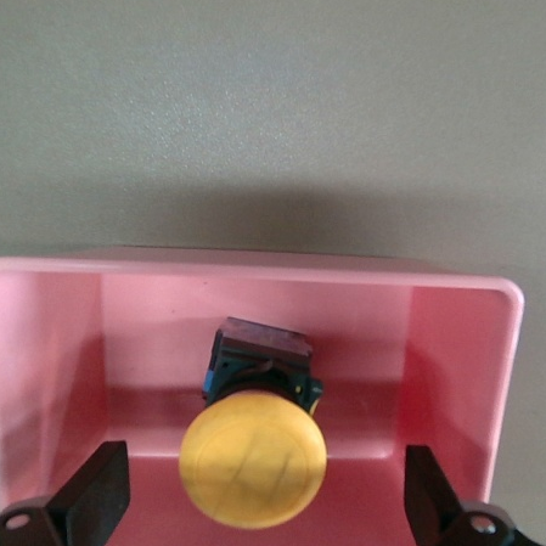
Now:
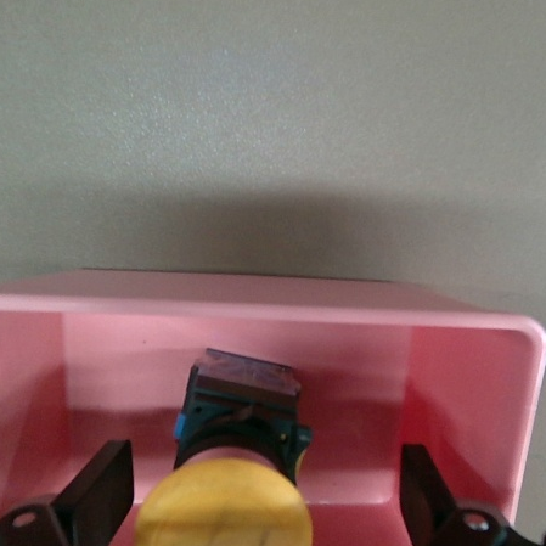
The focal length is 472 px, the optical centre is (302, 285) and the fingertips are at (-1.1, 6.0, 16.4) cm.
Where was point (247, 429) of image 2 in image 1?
[268, 379]
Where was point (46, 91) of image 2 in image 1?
[93, 95]
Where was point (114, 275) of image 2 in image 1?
[152, 249]
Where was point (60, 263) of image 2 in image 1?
[106, 244]
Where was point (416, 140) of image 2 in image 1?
[420, 129]
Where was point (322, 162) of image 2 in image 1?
[337, 151]
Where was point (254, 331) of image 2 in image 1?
[270, 300]
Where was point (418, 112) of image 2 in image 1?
[422, 104]
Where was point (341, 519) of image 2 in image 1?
[347, 470]
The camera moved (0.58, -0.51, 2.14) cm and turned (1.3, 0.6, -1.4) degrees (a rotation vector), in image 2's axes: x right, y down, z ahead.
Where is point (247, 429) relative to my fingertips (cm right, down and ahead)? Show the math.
Same point in image 1: (268, 379)
Lens distortion: small
With the camera's turn undone = (268, 379) rotated by (-1.3, -0.6, 1.4) degrees = (260, 389)
Shift in y = 389 - 429 = -40 px
Pixels from centre = 389 - 285 = 104 px
Depth = (focal length * move down - pixels from centre * move ahead) / shift = (472 * (-0.51) - 104 * 2.14) / (-40) = (-240.72 - 222.56) / (-40) = -463.28 / (-40) = 11.6 cm
Right of the camera = (x - centre x) * depth / focal length = (247 - 302) * 11.6 / 472 = -1.4 cm
Down from the camera = (y - centre y) * depth / focal length = (429 - 285) * 11.6 / 472 = 3.5 cm
Offset = (right, down, depth) - fingertips = (-1.4, 3.5, 11.6) - (-1.1, 6.0, 16.4) = (-0.3, -2.5, -4.8) cm
Would closing now pinch that exact spot? no
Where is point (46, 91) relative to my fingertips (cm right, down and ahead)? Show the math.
Same point in image 1: (93, 95)
Lens distortion: small
With the camera's turn undone = (93, 95) rotated by (-1.3, -0.6, 1.4) degrees = (94, 101)
Shift in x = 94 - 46 = 48 px
Pixels from centre = 94 - 302 = -208 px
Depth = (focal length * move right - pixels from centre * move ahead) / shift = (472 * 0.58 - (-208) * 2.14) / 48 = (273.76 - (-445.12)) / 48 = 718.88 / 48 = 15.0 cm
Right of the camera = (x - centre x) * depth / focal length = (46 - 302) * 15.0 / 472 = -8.1 cm
Down from the camera = (y - centre y) * depth / focal length = (91 - 285) * 15.0 / 472 = -6.2 cm
Offset = (right, down, depth) - fingertips = (-8.1, -6.2, 15.0) - (-1.1, 6.0, 16.4) = (-7.0, -12.2, -1.4) cm
Would closing now pinch that exact spot? no
